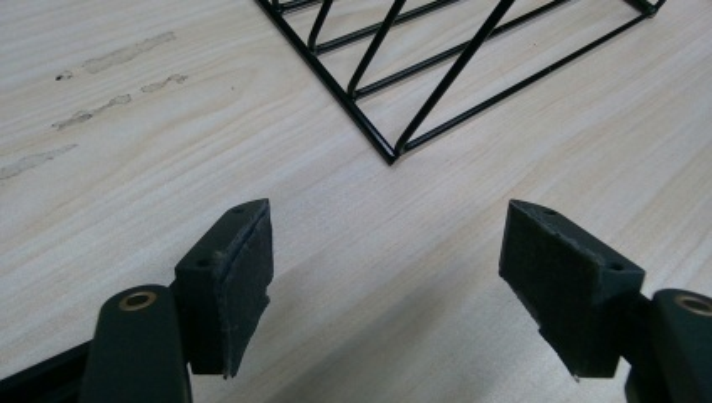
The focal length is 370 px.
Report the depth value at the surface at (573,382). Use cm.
11.9 cm
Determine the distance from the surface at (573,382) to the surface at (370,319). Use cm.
7.0 cm
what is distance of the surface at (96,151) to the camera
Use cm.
13.6 cm
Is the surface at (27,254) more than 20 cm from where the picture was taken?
no
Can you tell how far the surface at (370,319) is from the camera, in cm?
12.1 cm
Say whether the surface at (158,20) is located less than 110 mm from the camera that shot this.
no
